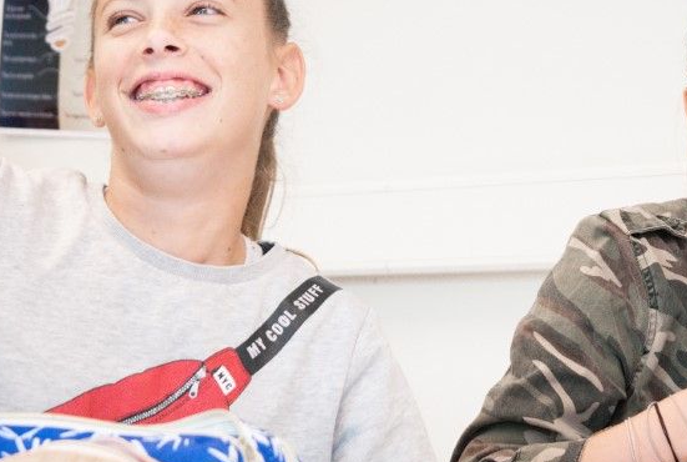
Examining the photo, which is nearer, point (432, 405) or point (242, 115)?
point (242, 115)

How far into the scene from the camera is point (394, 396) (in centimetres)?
154

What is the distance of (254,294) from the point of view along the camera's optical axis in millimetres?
1533

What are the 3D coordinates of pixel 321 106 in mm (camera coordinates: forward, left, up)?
(2683, 37, 206)

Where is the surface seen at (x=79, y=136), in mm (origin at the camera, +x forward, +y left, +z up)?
(2944, 477, 170)

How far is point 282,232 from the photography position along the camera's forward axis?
2685mm

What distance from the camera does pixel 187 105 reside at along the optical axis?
62.9 inches

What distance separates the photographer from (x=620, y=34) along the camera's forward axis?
7.85 ft

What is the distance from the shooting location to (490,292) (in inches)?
98.2

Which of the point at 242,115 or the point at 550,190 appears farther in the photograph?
the point at 550,190

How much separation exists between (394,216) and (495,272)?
193 millimetres

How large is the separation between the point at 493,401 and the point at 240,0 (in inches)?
19.4

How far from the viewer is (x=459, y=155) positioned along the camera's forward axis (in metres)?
2.54

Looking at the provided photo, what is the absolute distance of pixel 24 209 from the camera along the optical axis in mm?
1507

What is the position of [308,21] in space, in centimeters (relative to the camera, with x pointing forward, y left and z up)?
(270, 6, 35)

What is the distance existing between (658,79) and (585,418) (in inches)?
33.1

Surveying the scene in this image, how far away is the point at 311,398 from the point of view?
4.86 feet

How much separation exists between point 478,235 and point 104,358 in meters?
1.10

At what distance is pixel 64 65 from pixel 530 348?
1.54 meters

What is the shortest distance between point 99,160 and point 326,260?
1.80 feet

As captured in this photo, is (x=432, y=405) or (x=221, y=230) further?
(x=432, y=405)
